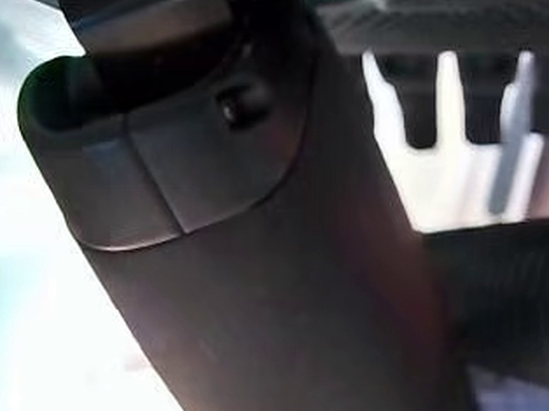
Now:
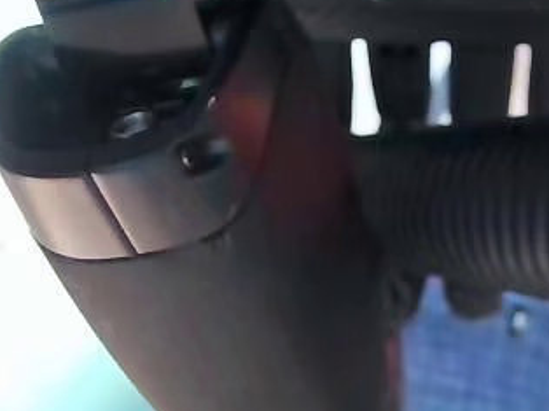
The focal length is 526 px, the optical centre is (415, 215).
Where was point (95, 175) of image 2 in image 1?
moved
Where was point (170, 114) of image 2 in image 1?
on the gripper
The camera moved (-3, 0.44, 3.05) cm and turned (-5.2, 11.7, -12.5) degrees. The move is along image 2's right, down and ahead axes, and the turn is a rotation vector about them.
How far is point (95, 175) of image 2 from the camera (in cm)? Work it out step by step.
Same point in image 1: it moved, so can't triangulate
Estimated depth ≈ 5.2 cm
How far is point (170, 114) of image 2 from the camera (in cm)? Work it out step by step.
Same point in image 1: it moves with the camera, so can't triangulate
Estimated depth ≈ 5.7 cm
